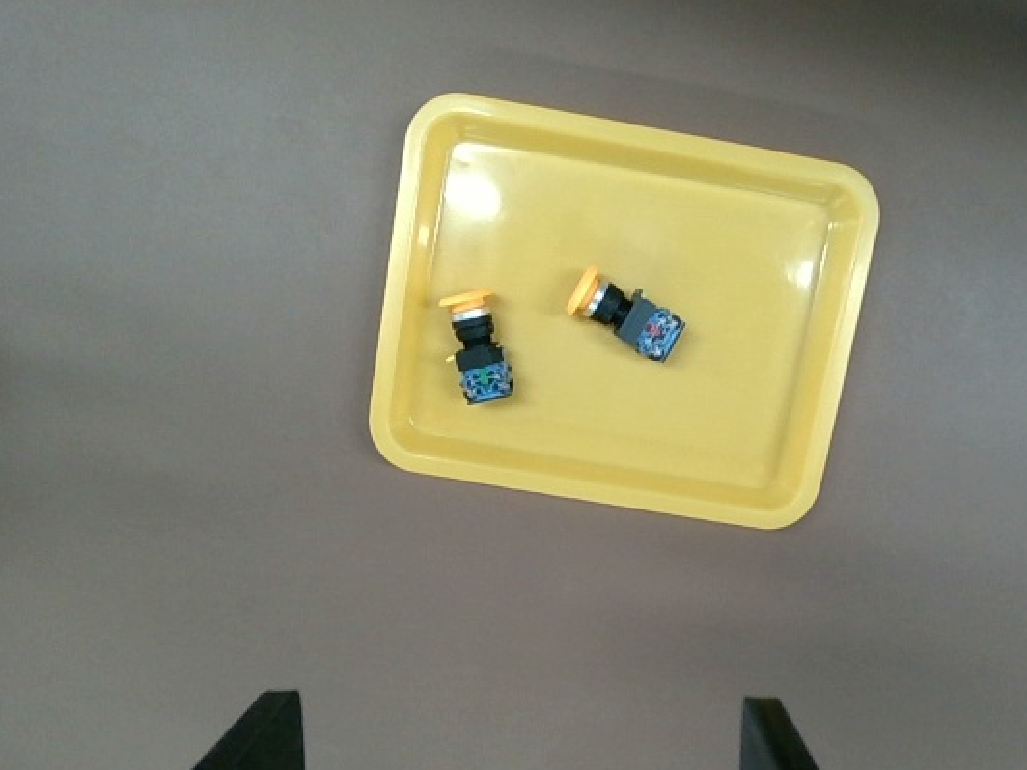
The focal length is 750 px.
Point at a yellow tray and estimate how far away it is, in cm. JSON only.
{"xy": [751, 240], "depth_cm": 55.0}
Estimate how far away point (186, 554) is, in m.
0.580
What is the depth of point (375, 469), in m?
0.572
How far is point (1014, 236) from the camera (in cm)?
55.0
